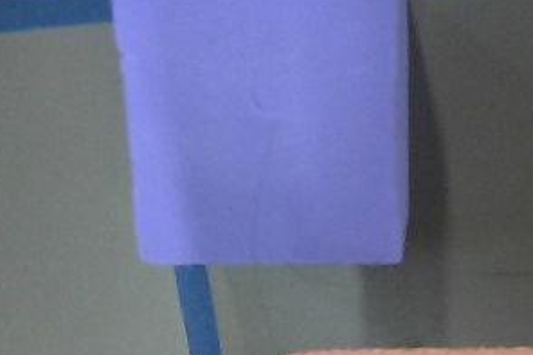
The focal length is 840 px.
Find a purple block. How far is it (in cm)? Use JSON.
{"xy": [265, 80], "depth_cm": 17.3}
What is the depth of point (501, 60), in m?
0.230
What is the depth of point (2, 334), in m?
0.263
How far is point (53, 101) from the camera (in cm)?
24.1
